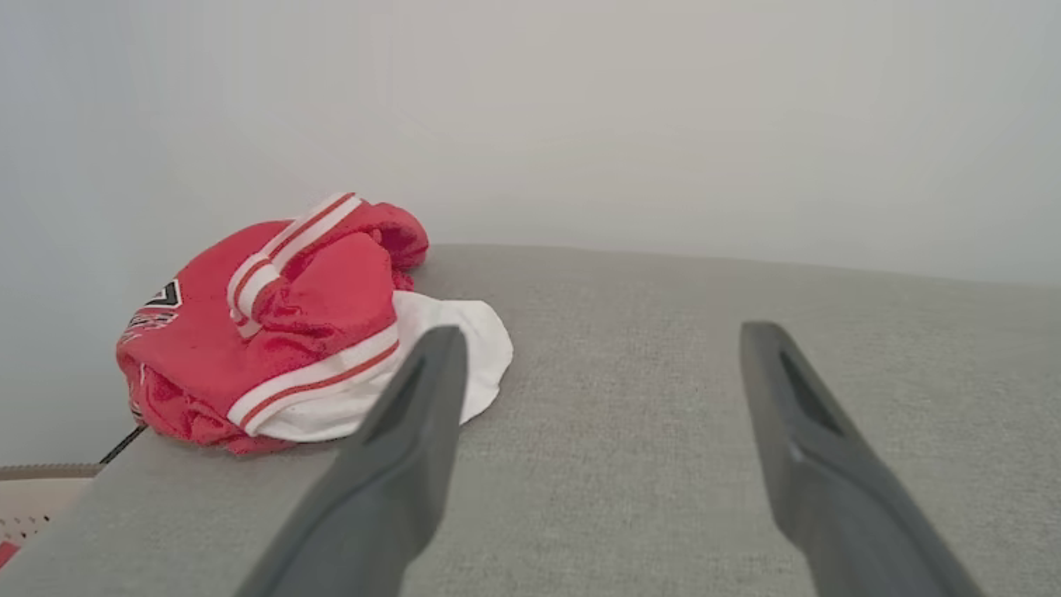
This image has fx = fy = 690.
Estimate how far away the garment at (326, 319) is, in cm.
34.9
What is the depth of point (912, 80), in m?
0.59
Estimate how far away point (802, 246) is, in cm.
65.9
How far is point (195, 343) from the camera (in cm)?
34.7
